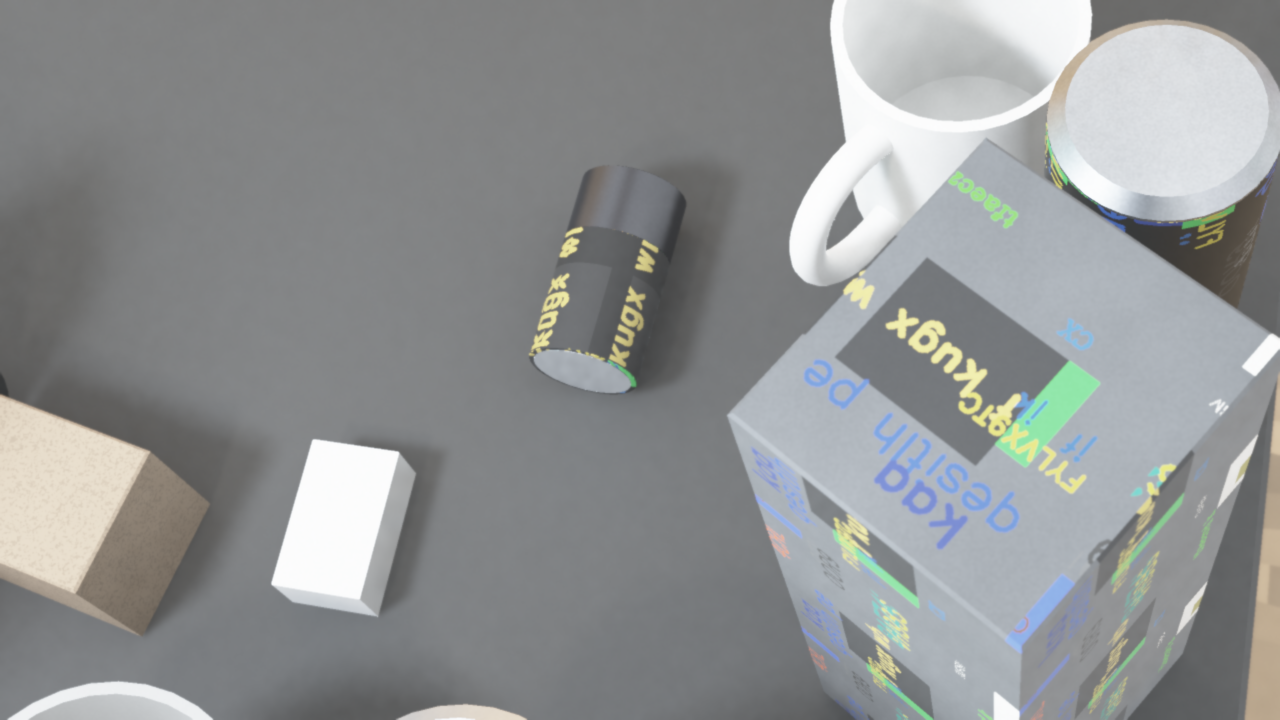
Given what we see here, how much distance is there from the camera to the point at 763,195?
0.60 m

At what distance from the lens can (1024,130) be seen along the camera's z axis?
0.51 metres

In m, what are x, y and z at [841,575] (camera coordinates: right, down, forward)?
(0.040, 0.043, 0.382)

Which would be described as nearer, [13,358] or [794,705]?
[794,705]

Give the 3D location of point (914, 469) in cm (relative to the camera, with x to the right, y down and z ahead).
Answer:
(4.7, 1.9, 33.3)

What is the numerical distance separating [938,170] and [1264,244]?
0.11 metres

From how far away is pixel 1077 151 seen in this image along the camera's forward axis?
43.9 cm

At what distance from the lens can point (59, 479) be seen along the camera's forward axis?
0.55 m

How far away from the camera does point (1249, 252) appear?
47.5 centimetres

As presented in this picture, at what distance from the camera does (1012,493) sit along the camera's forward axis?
0.33 m

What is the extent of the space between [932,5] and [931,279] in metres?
0.24

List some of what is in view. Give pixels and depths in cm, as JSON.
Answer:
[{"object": "box", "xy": [1005, 459], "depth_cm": 33.1}, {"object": "mug", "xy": [933, 82], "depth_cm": 60.1}]

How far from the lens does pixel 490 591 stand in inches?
22.22

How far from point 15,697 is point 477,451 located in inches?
6.15

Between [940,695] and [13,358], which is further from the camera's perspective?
[13,358]

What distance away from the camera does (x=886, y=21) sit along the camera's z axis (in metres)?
0.56

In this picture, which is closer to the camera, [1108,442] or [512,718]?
[1108,442]

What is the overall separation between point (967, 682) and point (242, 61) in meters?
0.38
